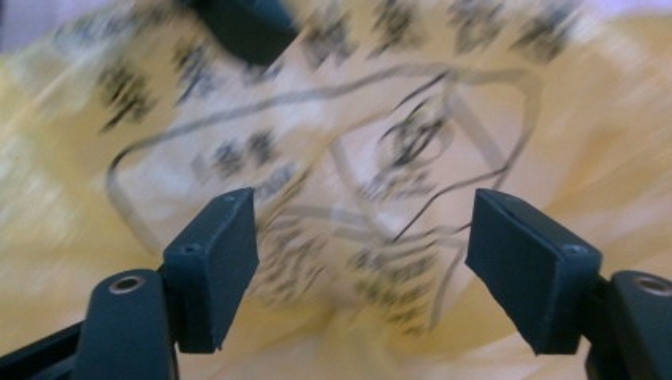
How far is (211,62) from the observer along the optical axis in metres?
0.099

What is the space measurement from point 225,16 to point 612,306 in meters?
0.096

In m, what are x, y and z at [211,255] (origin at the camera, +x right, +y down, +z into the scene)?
(-0.024, 0.013, 0.068)

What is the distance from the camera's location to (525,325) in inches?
3.03

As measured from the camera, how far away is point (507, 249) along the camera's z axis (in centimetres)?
8.3

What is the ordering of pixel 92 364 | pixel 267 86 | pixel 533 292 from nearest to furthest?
pixel 92 364, pixel 533 292, pixel 267 86

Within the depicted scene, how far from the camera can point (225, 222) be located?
7.7cm

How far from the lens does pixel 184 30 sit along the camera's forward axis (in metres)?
0.093

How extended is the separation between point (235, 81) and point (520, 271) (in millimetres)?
92

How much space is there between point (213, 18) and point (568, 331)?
10.2 centimetres

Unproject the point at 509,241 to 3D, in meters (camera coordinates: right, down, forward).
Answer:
(0.042, 0.012, 0.082)

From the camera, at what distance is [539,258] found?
0.072 metres

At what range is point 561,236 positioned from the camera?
7.2 centimetres

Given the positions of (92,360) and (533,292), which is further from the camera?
(533,292)

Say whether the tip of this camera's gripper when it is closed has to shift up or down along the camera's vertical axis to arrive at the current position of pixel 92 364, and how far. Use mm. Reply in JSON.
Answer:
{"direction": "down", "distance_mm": 18}

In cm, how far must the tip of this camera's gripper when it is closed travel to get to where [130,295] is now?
7.0

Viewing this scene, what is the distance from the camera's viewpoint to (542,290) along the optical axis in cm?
7.1

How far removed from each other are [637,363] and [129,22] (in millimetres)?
121

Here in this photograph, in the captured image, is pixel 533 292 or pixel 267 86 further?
pixel 267 86

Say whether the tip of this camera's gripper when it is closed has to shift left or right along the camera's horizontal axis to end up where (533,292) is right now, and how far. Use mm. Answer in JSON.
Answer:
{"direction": "right", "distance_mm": 34}

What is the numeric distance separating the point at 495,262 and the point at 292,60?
8.0 centimetres

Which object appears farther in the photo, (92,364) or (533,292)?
(533,292)

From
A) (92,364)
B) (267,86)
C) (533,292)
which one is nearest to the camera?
(92,364)

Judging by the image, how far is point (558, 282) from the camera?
0.067 meters

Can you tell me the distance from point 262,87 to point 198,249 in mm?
58

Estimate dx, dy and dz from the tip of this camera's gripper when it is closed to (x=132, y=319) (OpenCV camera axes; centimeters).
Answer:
(-4.1, 1.4, -5.7)

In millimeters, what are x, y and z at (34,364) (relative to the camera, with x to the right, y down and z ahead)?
(-50, 29, 57)
